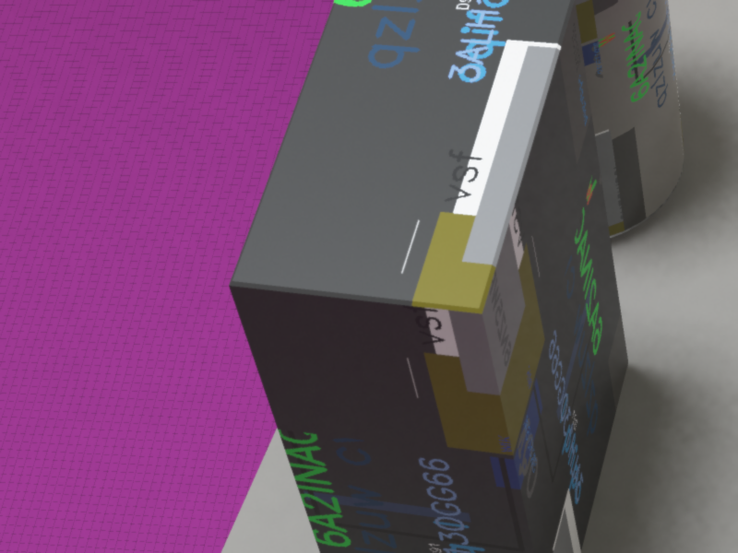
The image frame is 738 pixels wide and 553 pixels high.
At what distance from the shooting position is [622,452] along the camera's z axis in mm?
702

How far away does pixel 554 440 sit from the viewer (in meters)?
0.636

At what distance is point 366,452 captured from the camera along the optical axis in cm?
61.0

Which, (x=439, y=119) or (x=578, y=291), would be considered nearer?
(x=439, y=119)

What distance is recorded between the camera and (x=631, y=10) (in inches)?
26.86

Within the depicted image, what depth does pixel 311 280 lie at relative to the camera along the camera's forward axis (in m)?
0.564

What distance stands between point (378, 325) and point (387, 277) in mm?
12

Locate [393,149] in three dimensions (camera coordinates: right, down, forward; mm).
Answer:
(6, -30, 585)

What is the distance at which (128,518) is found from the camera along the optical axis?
85.97 inches

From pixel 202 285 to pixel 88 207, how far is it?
0.162 meters

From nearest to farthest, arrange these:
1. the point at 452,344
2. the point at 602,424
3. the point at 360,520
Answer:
the point at 452,344 → the point at 360,520 → the point at 602,424

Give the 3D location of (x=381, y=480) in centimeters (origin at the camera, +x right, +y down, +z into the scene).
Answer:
(0.3, 5.0, 61.9)

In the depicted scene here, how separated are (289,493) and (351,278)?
16.3 cm

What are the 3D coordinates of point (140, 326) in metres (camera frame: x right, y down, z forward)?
(-0.211, 0.046, 2.316)

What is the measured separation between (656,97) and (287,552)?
0.545 feet

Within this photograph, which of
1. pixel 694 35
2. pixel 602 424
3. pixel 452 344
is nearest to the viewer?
pixel 452 344

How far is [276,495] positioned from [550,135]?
166 mm

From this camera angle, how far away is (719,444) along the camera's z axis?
0.698 metres

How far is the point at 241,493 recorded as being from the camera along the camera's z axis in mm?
2180

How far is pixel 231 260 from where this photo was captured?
234.8 cm

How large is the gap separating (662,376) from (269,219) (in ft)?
0.589

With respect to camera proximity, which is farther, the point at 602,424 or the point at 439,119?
the point at 602,424

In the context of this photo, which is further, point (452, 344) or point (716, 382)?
point (716, 382)
